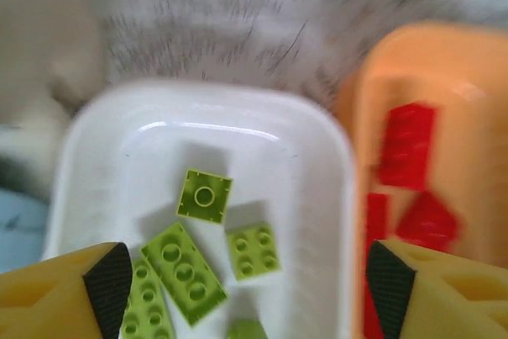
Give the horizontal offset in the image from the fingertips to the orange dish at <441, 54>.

That's 14.4 centimeters to the right.

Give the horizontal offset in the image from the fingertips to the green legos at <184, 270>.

That's 4.1 centimeters to the left.

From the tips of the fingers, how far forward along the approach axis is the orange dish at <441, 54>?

17.2 centimeters.

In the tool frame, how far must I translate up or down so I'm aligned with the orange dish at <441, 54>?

It's 2.3 centimeters up.

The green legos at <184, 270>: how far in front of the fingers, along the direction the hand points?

8.9 centimeters along the approach axis.

